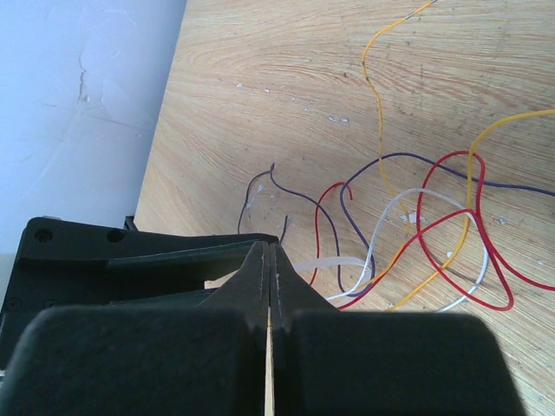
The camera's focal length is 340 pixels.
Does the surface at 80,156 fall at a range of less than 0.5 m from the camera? No
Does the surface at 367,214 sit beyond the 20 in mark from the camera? No
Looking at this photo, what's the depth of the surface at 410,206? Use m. 0.234
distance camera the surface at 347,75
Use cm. 29.4
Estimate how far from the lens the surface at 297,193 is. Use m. 0.328
